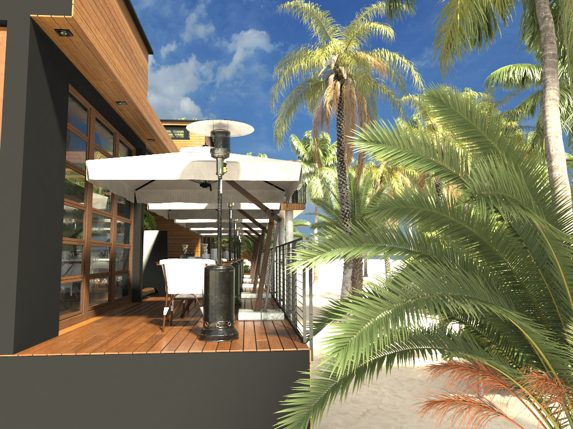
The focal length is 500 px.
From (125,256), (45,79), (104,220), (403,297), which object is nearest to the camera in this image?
(403,297)

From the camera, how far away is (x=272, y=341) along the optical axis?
4.74 m

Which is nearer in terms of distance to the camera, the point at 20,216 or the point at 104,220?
the point at 20,216

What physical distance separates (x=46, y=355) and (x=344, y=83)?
56.7 ft

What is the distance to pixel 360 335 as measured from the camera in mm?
3045

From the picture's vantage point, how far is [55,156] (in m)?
5.07

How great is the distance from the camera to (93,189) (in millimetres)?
6800

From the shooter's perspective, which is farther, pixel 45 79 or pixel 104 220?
pixel 104 220

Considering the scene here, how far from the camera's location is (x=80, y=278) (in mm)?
6271

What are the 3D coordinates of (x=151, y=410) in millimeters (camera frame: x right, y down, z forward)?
(-1145, 1747, 4205)

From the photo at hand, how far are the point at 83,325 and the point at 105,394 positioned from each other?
193 cm

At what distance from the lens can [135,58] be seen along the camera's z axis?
8599 millimetres

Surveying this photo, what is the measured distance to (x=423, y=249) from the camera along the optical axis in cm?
450

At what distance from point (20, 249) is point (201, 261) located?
5.91ft

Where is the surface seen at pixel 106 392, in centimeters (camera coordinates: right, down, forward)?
(-152, 159, 419)

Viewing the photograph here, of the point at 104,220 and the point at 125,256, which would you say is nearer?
the point at 104,220

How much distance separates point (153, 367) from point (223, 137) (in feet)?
7.48

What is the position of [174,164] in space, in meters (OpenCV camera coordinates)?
(-1.25, -0.45, 5.52)

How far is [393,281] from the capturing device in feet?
21.2

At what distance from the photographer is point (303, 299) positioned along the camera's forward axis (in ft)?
15.3

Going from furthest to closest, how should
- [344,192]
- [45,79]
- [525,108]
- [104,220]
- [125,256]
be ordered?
1. [525,108]
2. [344,192]
3. [125,256]
4. [104,220]
5. [45,79]

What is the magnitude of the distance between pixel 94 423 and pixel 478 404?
10.6ft

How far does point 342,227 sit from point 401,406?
38.0 ft
